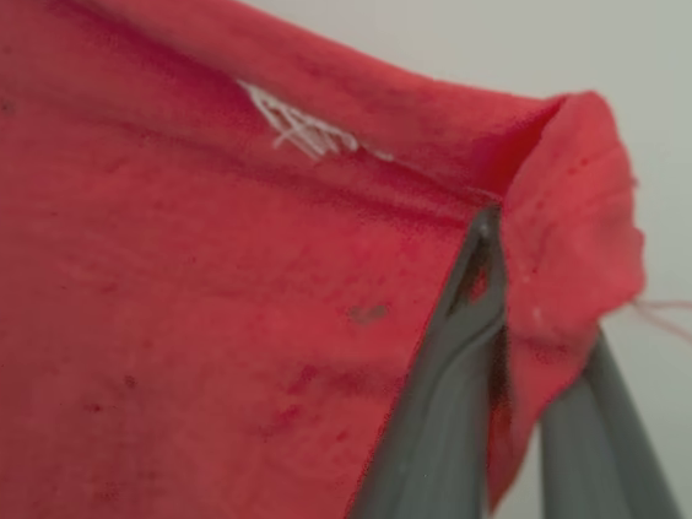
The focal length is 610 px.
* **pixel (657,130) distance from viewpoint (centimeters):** 20.6
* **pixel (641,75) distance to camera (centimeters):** 20.0
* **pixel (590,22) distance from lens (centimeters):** 20.0
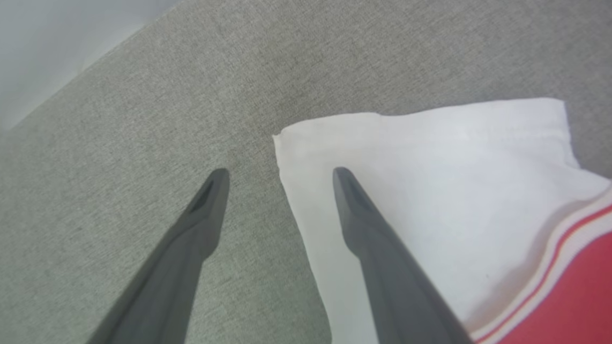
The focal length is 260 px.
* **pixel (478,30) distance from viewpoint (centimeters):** 13.3
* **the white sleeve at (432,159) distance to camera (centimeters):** 13.0
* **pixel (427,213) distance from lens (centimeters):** 12.9
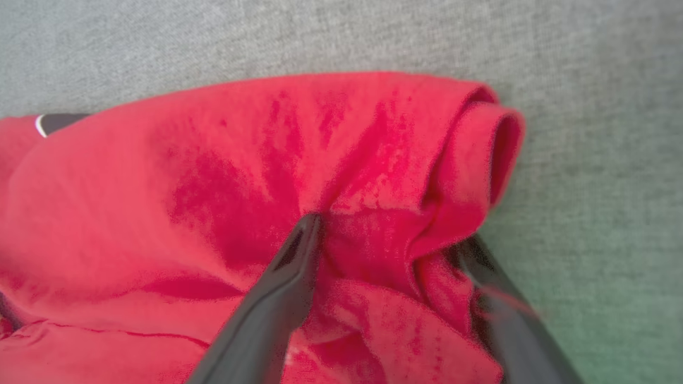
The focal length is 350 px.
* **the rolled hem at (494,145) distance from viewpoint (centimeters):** 7.8
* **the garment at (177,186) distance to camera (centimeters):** 11.3
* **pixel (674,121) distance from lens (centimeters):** 6.6
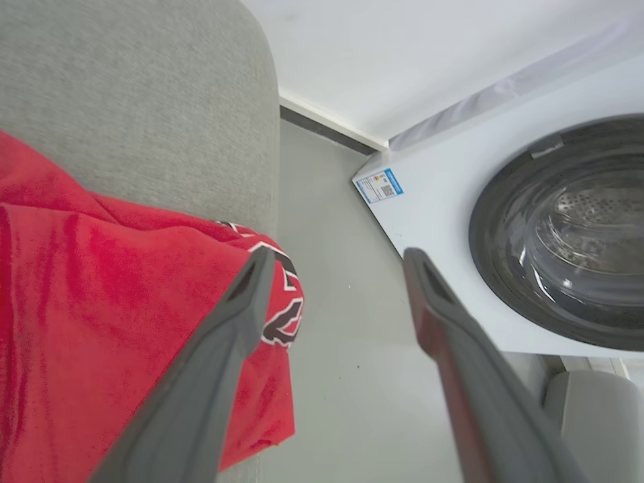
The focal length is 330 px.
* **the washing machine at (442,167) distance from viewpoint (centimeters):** 65.4
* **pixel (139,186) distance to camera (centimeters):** 19.9
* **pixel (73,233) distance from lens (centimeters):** 15.6
